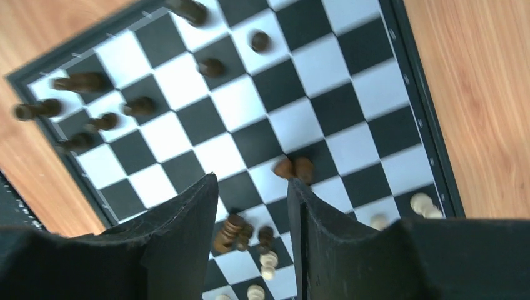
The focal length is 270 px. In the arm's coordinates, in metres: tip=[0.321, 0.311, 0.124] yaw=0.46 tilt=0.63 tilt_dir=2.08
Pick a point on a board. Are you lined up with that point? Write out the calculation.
Board: pixel (320, 99)
Going straight down, the gripper lands at: (259, 146)
Gap right in the picture ≈ 0.049 m
Gap up in the picture ≈ 0.039 m
Picture right, in the arm's axes = (cos(yaw), sin(yaw)) = (cos(0.46), sin(0.46)) = (0.896, 0.444)
Picture up, in the arm's axes = (-sin(yaw), cos(yaw)) = (-0.444, 0.896)
Move = gap right × picture right + gap up × picture up = 0.049 × (0.896, 0.444) + 0.039 × (-0.444, 0.896) = (0.027, 0.057) m
Target = tip + move = (0.321, 0.311) + (0.027, 0.057) = (0.348, 0.368) m
Length of the move = √(0.027² + 0.057²) = 0.063 m
Lined up (within 0.02 m)? 0.063 ≥ 0.02, so no
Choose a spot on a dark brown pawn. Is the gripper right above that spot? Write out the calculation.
Dark brown pawn: pixel (83, 82)
Going straight down, the gripper lands at: (259, 146)
Gap right in the picture ≈ -0.133 m
Gap up in the picture ≈ 0.055 m
Picture right, in the arm's axes = (cos(yaw), sin(yaw)) = (cos(0.46), sin(0.46)) = (0.896, 0.444)
Picture up, in the arm's axes = (-sin(yaw), cos(yaw)) = (-0.444, 0.896)
Move = gap right × picture right + gap up × picture up = -0.133 × (0.896, 0.444) + 0.055 × (-0.444, 0.896) = (-0.144, -0.010) m
Target = tip + move = (0.321, 0.311) + (-0.144, -0.010) = (0.177, 0.301) m
Length of the move = √((-0.144)² + (-0.010)²) = 0.144 m
Lined up (within 0.02 m)? 0.144 ≥ 0.02, so no
